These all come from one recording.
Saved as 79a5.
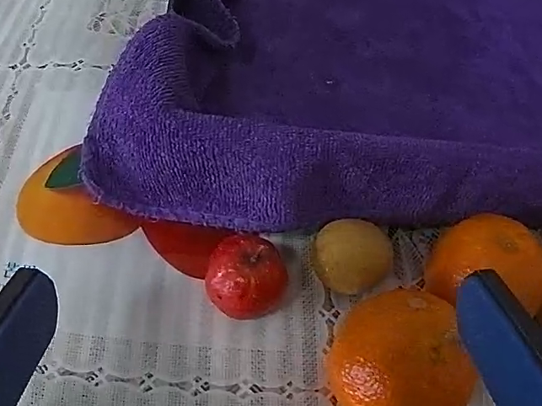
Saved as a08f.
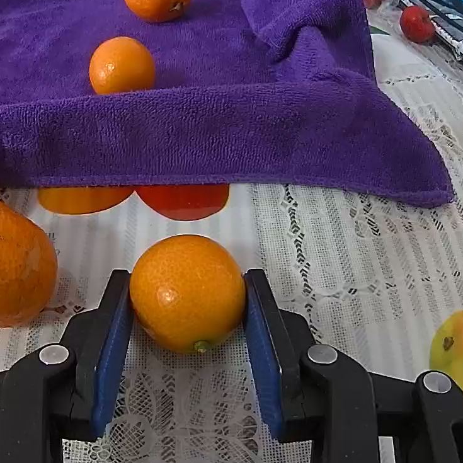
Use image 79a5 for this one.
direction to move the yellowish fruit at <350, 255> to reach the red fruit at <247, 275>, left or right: left
